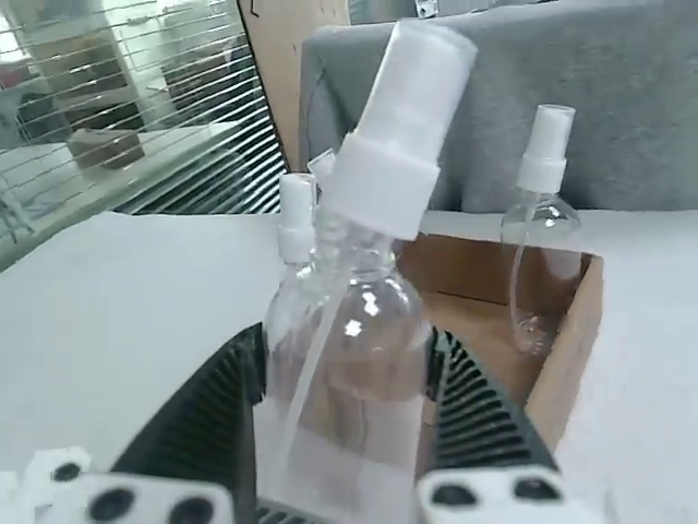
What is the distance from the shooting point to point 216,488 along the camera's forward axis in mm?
74

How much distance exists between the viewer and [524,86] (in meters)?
0.411

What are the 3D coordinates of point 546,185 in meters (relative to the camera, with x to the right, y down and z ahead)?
(0.099, -0.041, 0.259)

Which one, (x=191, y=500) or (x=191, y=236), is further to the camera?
(x=191, y=236)

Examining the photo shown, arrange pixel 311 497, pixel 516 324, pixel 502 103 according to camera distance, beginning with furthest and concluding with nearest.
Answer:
pixel 502 103
pixel 516 324
pixel 311 497

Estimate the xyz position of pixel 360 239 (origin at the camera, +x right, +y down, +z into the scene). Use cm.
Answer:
(0.0, -0.5, 10.0)

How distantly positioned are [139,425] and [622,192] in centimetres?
42.7

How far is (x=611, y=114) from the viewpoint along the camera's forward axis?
0.396 metres

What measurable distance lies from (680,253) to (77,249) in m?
0.654

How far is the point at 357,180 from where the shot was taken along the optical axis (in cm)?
9.3

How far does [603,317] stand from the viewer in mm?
334

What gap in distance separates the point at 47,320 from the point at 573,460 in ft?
1.578

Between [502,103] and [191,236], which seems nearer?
[502,103]

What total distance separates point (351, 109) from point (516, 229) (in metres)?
0.282

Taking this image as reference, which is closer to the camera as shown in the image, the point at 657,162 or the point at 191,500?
the point at 191,500

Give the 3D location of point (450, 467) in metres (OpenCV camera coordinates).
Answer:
(0.016, 0.036, 0.085)

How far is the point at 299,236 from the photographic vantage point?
244 mm

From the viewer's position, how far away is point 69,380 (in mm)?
395

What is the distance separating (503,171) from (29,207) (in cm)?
71.4

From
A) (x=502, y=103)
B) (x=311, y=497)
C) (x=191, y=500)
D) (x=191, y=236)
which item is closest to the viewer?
(x=191, y=500)

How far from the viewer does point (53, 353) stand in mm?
433

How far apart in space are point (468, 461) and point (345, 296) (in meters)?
0.042

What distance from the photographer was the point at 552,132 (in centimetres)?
24.7
